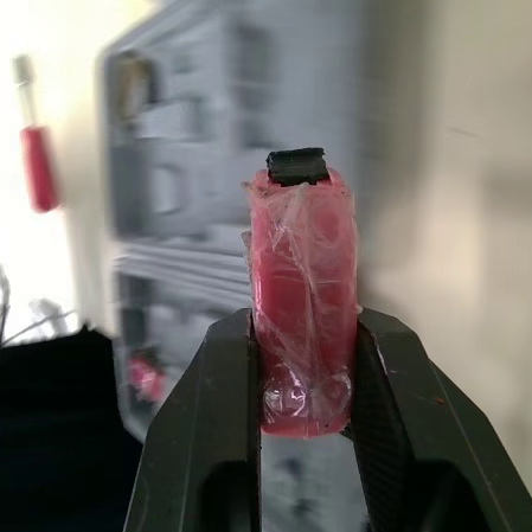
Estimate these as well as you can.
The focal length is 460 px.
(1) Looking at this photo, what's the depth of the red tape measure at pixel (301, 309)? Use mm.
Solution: 77
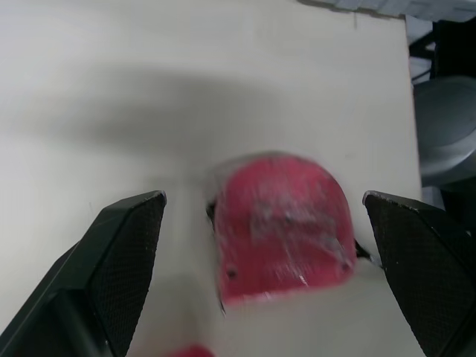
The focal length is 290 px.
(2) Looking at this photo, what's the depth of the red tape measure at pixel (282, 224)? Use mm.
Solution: 100
